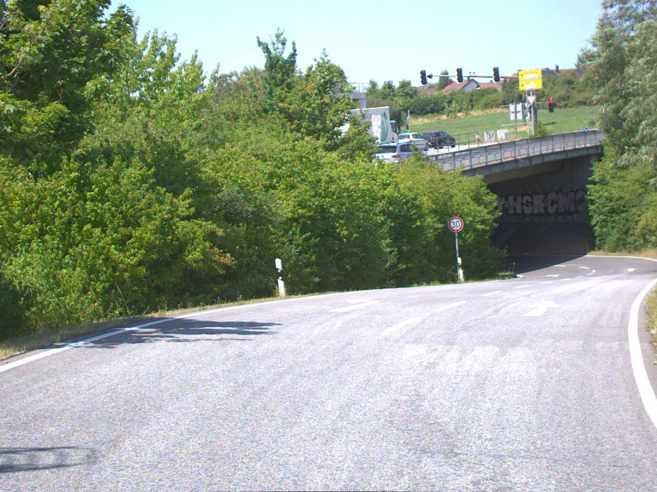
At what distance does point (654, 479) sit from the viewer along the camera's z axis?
8.39 meters

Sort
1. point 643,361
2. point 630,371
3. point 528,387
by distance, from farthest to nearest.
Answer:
1. point 643,361
2. point 630,371
3. point 528,387

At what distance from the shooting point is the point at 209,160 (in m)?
31.2

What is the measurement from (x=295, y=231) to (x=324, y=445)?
80.9 feet

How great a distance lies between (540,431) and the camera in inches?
397

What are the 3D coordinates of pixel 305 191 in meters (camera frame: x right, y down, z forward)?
(-0.58, -1.38, 35.82)

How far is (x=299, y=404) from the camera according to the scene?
36.7 ft

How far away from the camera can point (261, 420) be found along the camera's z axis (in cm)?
1035

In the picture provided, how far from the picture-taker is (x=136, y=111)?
118ft

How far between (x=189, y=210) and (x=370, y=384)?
580 inches

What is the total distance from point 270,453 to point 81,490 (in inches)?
61.9

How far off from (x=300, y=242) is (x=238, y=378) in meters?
20.9

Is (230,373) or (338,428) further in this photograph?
(230,373)

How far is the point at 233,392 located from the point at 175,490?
4.12 m

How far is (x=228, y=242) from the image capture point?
96.2ft

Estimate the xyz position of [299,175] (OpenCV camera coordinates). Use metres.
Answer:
(-0.73, -1.81, 36.30)

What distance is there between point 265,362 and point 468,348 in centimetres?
321

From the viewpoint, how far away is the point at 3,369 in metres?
13.0

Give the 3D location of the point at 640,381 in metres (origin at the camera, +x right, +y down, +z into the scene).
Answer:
(2.99, 1.29, 13.51)

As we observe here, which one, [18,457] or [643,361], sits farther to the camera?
[643,361]

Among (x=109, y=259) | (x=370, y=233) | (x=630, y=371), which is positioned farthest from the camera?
(x=370, y=233)

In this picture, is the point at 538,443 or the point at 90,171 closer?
the point at 538,443

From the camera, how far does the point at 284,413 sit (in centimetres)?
1082
